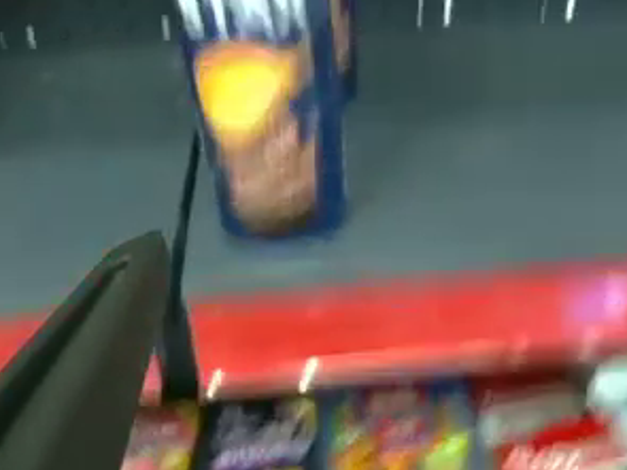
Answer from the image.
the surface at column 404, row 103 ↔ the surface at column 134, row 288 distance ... 36.7 centimeters
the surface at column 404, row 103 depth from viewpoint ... 45.7 centimeters
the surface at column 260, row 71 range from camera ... 28.5 centimeters
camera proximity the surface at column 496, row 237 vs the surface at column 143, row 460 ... the surface at column 496, row 237
